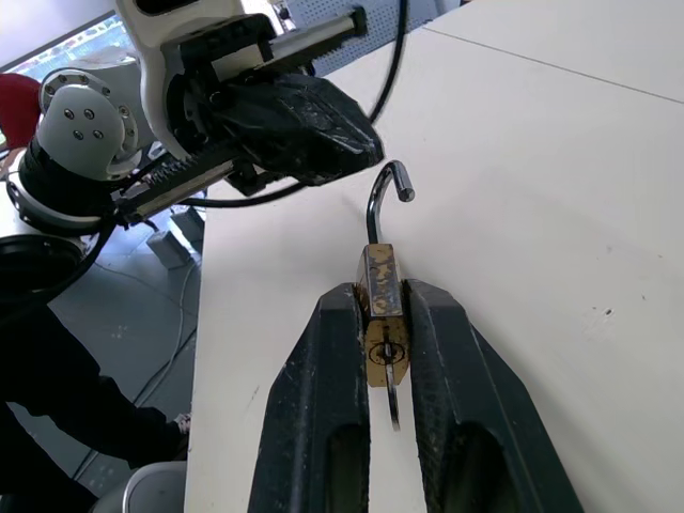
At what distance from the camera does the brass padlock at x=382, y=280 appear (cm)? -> 9.2 cm.
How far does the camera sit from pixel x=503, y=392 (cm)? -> 6.3 cm.
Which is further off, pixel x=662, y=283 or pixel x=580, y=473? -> Pixel x=662, y=283.
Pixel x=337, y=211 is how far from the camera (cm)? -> 33.9 cm.
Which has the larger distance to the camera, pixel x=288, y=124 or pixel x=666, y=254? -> Pixel x=666, y=254.
